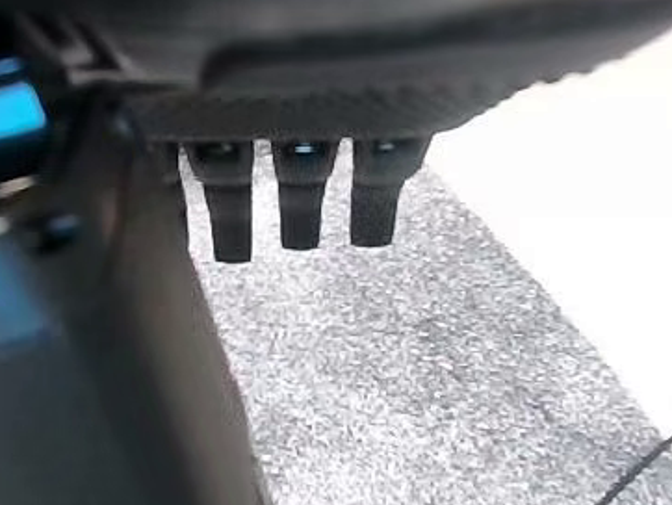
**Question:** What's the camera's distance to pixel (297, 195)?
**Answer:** approx. 137 millimeters

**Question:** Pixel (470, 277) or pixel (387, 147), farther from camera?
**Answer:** pixel (470, 277)

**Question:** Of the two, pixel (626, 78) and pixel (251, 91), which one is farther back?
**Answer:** pixel (626, 78)

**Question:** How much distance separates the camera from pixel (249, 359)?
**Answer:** approx. 456 millimeters

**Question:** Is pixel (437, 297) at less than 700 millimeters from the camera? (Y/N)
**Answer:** Y

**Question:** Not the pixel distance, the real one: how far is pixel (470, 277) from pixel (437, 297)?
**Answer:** approx. 42 millimeters

